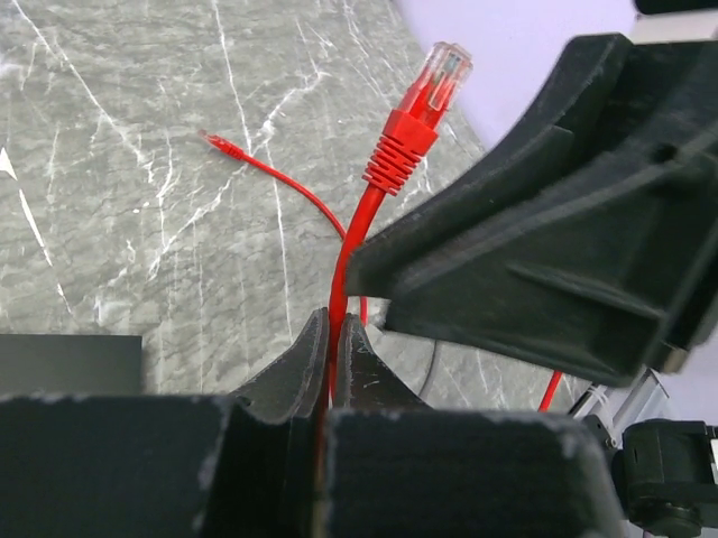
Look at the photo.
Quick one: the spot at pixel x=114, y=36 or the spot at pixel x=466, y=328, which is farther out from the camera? The spot at pixel x=114, y=36.
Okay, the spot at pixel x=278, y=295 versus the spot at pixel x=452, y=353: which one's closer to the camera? The spot at pixel x=278, y=295.
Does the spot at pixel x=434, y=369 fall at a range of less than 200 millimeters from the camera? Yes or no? No.
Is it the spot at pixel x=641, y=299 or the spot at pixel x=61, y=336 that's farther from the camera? The spot at pixel x=61, y=336.
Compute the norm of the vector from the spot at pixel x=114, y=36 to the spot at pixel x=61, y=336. 307 millimeters.
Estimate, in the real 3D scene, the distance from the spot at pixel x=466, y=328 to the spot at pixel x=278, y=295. 289 millimeters.
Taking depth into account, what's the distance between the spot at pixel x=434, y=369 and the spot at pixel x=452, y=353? 36 millimeters.
